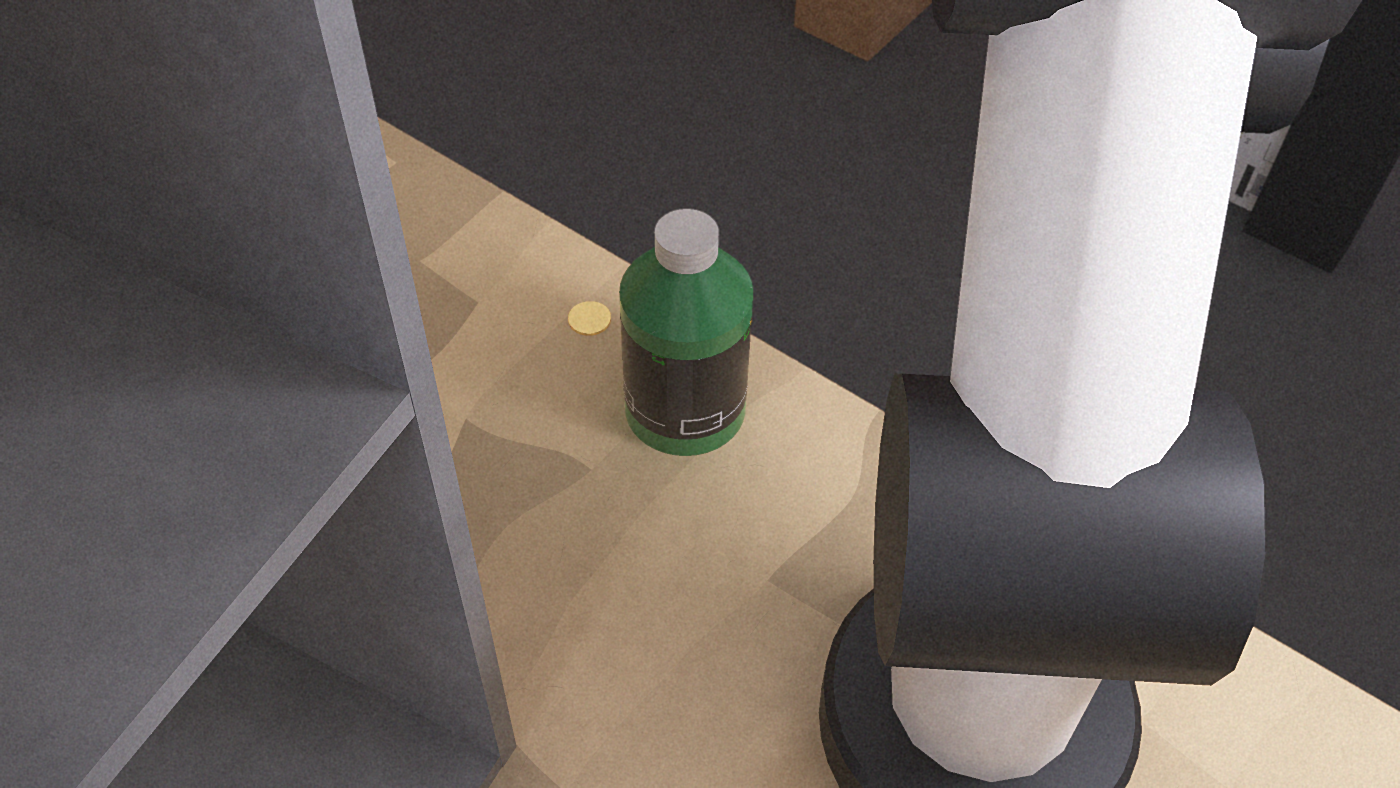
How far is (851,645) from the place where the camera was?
2.065ft

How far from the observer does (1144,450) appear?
45.7 cm

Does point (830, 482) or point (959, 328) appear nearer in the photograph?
point (959, 328)

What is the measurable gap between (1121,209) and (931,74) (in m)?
1.61

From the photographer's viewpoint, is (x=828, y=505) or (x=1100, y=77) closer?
(x=1100, y=77)

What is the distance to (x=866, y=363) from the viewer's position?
164.6cm

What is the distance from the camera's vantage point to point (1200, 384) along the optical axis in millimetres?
1633

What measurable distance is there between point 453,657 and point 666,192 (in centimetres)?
131.8

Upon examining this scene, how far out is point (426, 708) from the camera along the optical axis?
621mm

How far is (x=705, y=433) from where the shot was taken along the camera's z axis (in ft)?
2.37

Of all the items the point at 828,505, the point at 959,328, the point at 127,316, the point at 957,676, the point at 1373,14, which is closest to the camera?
the point at 127,316

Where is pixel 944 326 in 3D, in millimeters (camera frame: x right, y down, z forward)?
(297, -82, 1683)

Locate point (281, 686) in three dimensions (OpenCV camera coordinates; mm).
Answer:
(-193, 135, 639)

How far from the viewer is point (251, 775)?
2.010 feet

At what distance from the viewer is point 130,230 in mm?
423

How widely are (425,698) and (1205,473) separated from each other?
344 mm

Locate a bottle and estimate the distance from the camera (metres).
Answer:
(685, 338), 0.661 metres

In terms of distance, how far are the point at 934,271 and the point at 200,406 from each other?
1412 mm
